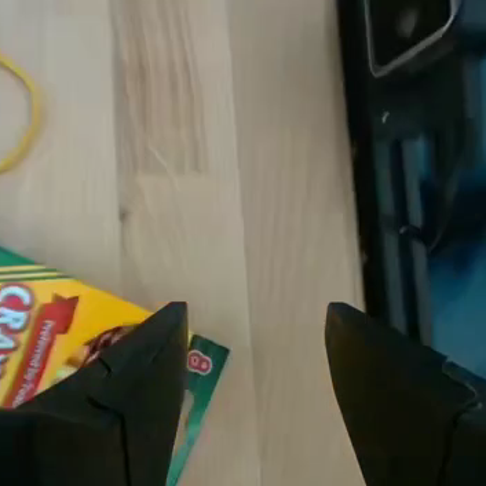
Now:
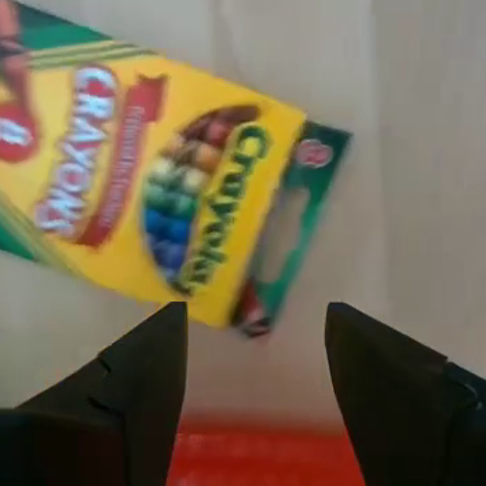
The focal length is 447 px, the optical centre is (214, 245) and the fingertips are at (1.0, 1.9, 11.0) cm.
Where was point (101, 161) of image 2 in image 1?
[9, 368]
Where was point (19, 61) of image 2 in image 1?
out of view
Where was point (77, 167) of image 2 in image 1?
out of view
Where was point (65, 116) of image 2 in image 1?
out of view
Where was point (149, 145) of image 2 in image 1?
[56, 354]
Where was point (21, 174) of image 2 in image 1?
out of view
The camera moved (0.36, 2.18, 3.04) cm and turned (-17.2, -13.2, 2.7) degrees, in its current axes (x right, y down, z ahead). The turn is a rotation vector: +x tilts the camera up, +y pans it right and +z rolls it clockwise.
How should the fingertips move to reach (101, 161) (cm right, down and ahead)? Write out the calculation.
In image 1: (9, 368)
Lens distortion: small
With the camera's turn undone = (9, 368) rotated by (17.2, 13.2, -2.7) degrees = (131, 233)
Parallax in y = 233 - 161 = 72 px
Pixels from centre = 233 - 245 = -12 px
Depth = (focal length * move down - pixels from centre * move ahead) / parallax = (447 * 2.18 - (-12) * 3.04) / 72 = (974.46 - (-36.48)) / 72 = 1010.94 / 72 = 14.0 cm
Right of the camera = (x - centre x) * depth / focal length = (101 - 214) * 14.0 / 447 = -3.5 cm
Down from the camera = (y - centre y) * depth / focal length = (161 - 245) * 14.0 / 447 = -2.6 cm
From the fingertips = (right, down, depth) - fingertips = (-3.5, -2.6, 14.0) - (1.0, 1.9, 11.0) = (-4.5, -4.5, 3.0) cm
Between the fingers? no
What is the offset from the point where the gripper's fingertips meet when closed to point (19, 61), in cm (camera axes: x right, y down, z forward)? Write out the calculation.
In image 1: out of view, so can't triangulate
Depth ≈ 13.0 cm
Right of the camera = (x - centre x) * depth / focal length = (19 - 214) * 13.0 / 447 = -5.7 cm
Down from the camera = (y - centre y) * depth / focal length = (61 - 245) * 13.0 / 447 = -5.4 cm
From the fingertips = (right, down, depth) - fingertips = (-5.7, -5.4, 13.0) - (1.0, 1.9, 11.0) = (-6.7, -7.3, 2.0) cm
Between the fingers? no
